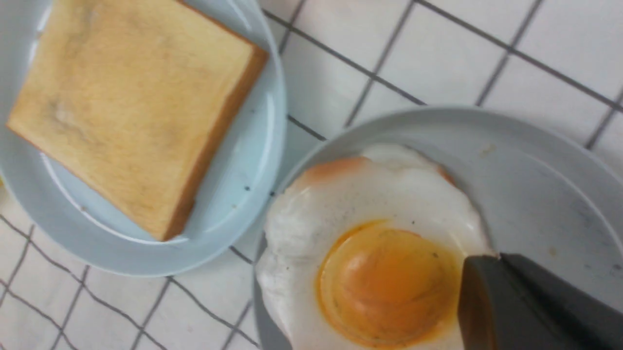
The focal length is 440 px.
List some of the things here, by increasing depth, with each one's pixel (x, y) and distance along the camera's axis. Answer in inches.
gray plate: [538, 195], 7.9 in
toast slice: [137, 99], 9.0 in
light blue plate: [239, 181], 9.4 in

